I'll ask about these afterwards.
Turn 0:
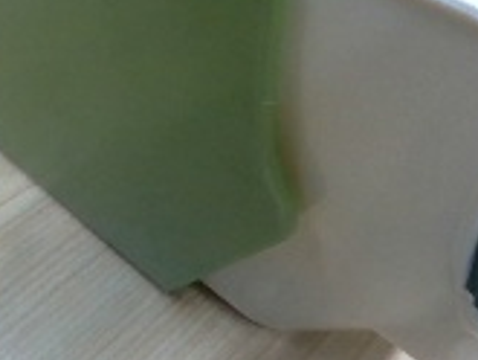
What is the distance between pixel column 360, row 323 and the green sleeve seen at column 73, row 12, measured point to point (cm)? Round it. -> ~9 cm.
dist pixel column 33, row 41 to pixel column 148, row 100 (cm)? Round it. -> ~4 cm.
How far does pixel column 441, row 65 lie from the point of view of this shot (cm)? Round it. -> ~7 cm.
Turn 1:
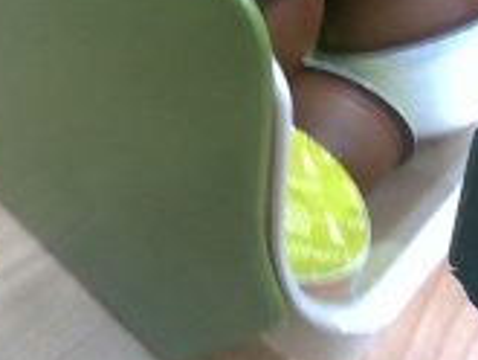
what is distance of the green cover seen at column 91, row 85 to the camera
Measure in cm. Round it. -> ~12 cm.
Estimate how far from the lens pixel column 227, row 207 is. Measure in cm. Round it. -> ~11 cm.
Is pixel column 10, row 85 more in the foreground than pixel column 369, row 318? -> No.
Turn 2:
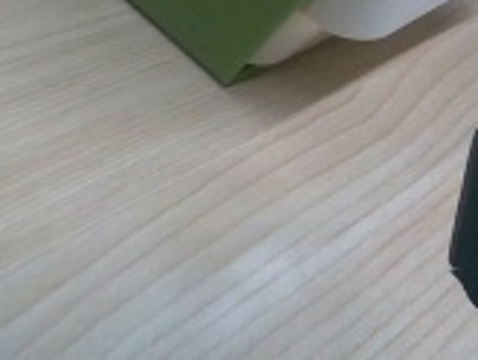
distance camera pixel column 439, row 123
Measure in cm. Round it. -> ~23 cm.
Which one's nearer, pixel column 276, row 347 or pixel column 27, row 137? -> Pixel column 276, row 347.
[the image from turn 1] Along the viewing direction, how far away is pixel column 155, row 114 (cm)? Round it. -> ~11 cm.
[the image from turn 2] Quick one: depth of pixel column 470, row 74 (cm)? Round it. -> ~25 cm.
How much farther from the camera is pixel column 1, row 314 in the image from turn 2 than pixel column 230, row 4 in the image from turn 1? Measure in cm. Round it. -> 7 cm.
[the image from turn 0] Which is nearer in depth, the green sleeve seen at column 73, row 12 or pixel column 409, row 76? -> Pixel column 409, row 76.
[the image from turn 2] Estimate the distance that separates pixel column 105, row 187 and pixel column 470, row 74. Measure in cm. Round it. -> ~15 cm.
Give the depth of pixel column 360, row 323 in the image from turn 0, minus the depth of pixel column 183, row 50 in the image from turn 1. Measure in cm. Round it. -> 4 cm.
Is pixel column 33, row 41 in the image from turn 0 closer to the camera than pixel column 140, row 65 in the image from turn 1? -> No.
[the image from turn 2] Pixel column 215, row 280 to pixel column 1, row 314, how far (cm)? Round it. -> ~6 cm.
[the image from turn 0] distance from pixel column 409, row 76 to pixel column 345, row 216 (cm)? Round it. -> ~3 cm.
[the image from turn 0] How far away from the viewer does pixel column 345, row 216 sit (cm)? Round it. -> ~10 cm.
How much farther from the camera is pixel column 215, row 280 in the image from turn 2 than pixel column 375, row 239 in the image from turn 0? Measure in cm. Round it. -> 8 cm.
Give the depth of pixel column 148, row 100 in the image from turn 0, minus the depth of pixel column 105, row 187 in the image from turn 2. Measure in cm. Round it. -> -7 cm.
